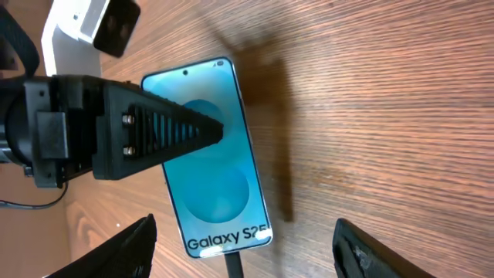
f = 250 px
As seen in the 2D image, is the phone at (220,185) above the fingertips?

yes

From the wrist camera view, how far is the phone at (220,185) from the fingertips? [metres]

0.10 m

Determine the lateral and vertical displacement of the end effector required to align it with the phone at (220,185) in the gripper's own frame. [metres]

left by 0.02 m, down by 0.04 m

